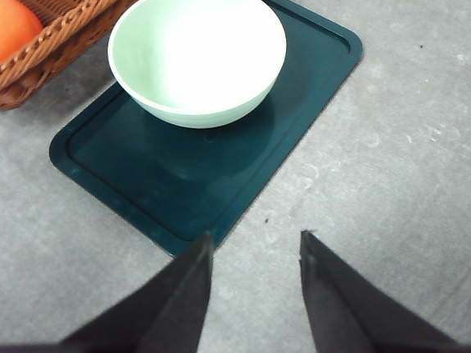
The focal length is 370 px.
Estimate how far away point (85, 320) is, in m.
0.249
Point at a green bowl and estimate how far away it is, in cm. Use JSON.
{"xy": [196, 51], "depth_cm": 33.5}
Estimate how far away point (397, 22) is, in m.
0.387
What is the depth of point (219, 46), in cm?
33.6
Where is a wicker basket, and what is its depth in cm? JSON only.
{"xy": [89, 10], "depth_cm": 29.7}
